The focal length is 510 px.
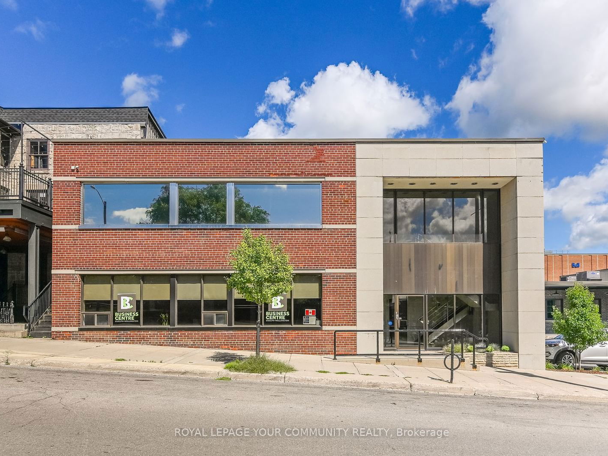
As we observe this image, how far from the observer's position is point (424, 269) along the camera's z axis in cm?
1762

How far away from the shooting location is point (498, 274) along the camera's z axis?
17.8 metres

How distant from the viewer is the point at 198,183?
663 inches

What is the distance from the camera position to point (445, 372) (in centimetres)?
1417

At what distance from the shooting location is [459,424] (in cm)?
825

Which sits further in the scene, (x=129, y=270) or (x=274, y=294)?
(x=129, y=270)

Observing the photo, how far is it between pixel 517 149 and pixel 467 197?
2424 mm

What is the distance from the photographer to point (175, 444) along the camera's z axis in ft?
22.0

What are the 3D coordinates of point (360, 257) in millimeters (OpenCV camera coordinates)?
(1874, 963, 16644)

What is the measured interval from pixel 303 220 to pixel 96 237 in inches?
264

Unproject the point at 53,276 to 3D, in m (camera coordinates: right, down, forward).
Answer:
(-8.06, 1.57, 16.49)

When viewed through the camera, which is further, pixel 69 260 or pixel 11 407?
pixel 69 260

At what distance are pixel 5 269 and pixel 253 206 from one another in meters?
13.8

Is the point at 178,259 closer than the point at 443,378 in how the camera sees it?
No

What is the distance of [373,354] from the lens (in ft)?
53.6

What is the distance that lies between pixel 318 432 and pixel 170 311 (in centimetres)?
996

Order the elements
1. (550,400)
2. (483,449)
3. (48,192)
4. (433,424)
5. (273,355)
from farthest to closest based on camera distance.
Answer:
(48,192)
(273,355)
(550,400)
(433,424)
(483,449)

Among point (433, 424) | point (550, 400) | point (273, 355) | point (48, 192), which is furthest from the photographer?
point (48, 192)

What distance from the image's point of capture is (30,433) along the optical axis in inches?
273

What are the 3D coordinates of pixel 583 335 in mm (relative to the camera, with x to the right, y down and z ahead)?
(8727, 3360, 15693)

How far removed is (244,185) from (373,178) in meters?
4.31

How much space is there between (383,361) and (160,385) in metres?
7.65

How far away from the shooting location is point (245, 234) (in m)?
13.2
